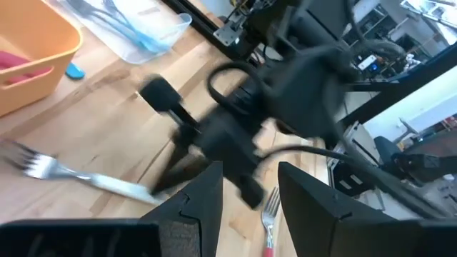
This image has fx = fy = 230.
Operator: Relative to the gripper, where exactly is the orange bin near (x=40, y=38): left/right, above/below, ahead/behind in cm? Tell me briefly.
Robot: Approximately 22.6 centimeters left, 6.5 centimeters up and 18.1 centimeters forward.
Operator: Tell me the up/down offset of the fork near (x=272, y=206) relative to the end effector's line of sight in the wrist image. Give it in cm. Answer in a sentence.
Robot: I'd say 19.6 centimeters down.
Operator: You're trying to reach the fork near (x=272, y=206). Move left or right? Tell me briefly.
Robot: My answer: right.
Operator: Tell me how far into the scene the fork near (x=272, y=206) sits, measured from the camera. Give it in cm. Answer in a sentence.
Robot: It's 38.6 centimeters away.
